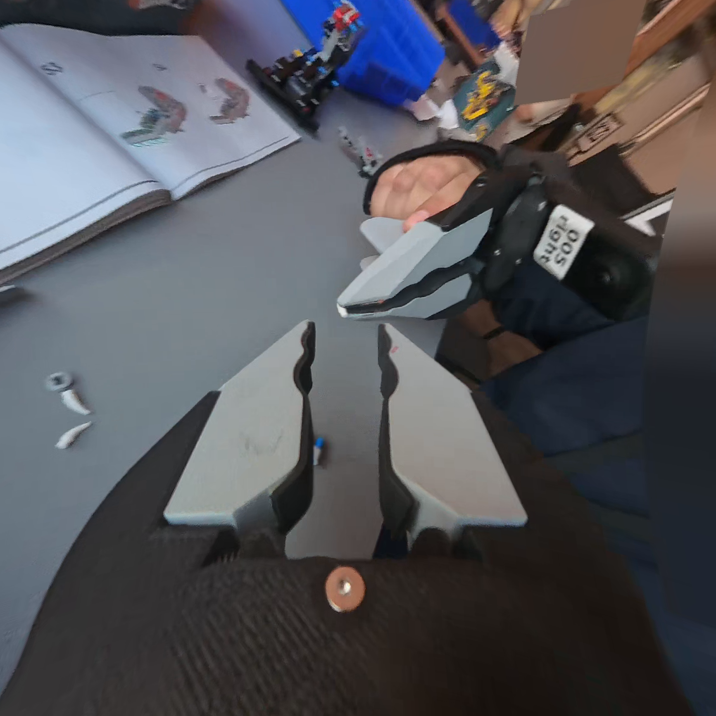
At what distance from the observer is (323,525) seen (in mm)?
193

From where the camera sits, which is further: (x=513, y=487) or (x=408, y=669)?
(x=513, y=487)

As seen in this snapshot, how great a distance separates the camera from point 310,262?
0.927ft

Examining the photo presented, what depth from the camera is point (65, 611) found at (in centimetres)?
5.0

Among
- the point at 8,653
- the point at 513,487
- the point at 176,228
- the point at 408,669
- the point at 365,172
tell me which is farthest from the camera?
the point at 365,172

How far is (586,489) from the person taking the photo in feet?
0.91

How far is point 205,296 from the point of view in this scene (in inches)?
8.13

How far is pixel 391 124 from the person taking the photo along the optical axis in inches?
21.82

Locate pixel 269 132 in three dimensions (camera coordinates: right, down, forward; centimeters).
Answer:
(-8.7, -22.1, 32.1)

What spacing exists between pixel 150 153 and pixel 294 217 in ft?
0.37

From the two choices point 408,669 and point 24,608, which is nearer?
point 408,669

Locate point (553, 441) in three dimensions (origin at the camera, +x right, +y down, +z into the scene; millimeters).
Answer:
(176, 74, 308)

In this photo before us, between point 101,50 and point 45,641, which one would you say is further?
point 101,50

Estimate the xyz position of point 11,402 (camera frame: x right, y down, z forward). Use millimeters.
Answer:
(-141, 17, 131)

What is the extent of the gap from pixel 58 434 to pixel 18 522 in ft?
0.11

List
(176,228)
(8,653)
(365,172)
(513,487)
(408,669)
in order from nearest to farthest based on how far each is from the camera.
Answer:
(408,669), (513,487), (8,653), (176,228), (365,172)

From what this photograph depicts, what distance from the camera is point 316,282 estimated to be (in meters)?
0.28

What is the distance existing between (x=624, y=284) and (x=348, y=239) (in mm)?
228

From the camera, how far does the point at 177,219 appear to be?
0.22 meters

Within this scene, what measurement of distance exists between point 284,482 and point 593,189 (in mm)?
1496

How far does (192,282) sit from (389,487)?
0.617ft

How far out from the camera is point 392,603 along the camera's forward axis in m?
0.05

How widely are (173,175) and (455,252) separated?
0.20 meters
